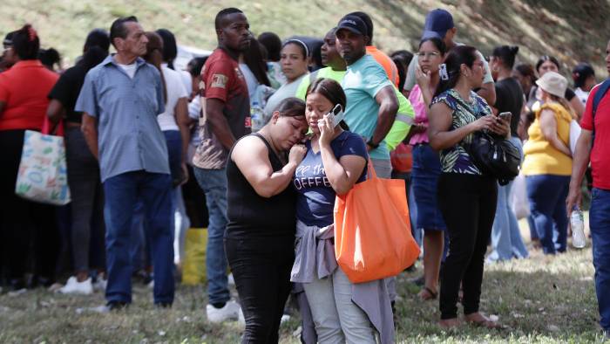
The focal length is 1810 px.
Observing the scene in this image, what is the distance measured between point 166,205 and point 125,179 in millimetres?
639

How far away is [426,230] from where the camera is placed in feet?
50.6

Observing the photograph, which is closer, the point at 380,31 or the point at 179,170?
the point at 179,170

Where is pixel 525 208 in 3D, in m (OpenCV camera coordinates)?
(2.83, 0.47, 23.25)

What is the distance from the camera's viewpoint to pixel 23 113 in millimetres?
17468

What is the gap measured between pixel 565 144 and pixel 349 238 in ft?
35.1

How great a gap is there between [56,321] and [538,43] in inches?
943

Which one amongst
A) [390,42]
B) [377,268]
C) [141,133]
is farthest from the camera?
[390,42]

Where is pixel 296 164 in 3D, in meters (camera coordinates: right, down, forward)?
(-0.05, -0.04, 9.93)

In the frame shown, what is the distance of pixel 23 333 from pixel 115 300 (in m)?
1.84

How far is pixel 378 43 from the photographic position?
32199mm

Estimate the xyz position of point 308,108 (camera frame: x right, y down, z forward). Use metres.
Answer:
(0.02, -0.35, 10.11)

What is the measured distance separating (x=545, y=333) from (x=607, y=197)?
1157 millimetres

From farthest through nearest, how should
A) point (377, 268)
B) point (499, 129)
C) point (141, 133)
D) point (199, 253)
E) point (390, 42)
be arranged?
1. point (390, 42)
2. point (199, 253)
3. point (141, 133)
4. point (499, 129)
5. point (377, 268)

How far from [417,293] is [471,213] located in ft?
10.9

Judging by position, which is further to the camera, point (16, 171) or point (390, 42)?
point (390, 42)

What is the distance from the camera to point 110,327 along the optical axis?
45.1 feet

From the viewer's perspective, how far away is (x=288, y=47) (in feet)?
47.0

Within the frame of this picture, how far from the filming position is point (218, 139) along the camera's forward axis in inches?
549

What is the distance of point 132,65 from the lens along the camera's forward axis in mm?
15276

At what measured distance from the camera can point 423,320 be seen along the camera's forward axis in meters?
13.6

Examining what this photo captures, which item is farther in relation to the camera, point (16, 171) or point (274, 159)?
point (16, 171)

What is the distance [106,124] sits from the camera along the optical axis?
1509 cm
